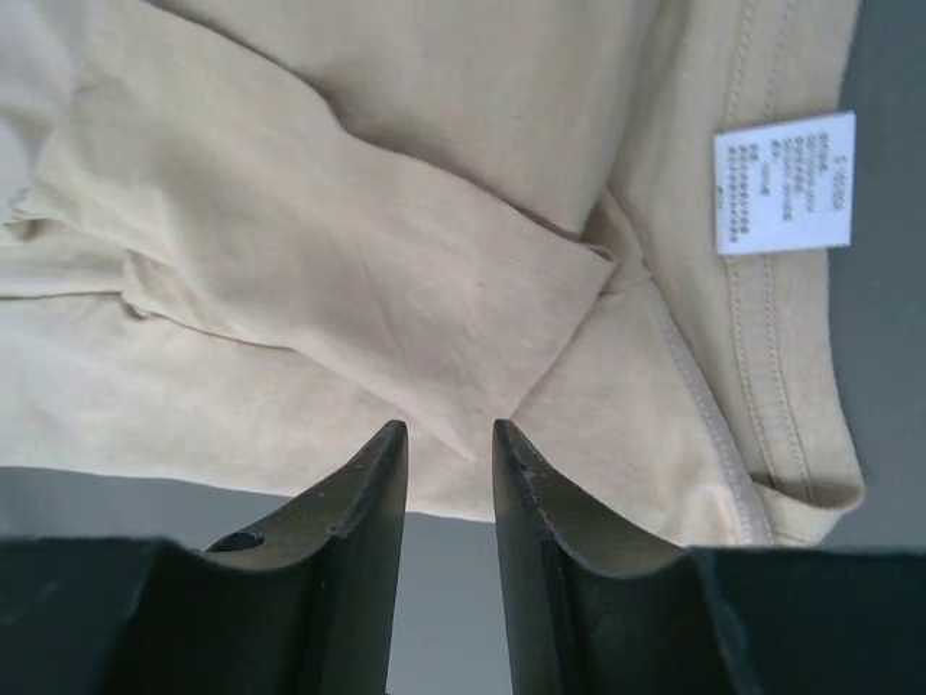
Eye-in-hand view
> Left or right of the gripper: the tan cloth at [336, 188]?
left
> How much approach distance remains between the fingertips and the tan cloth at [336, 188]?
3.2 inches
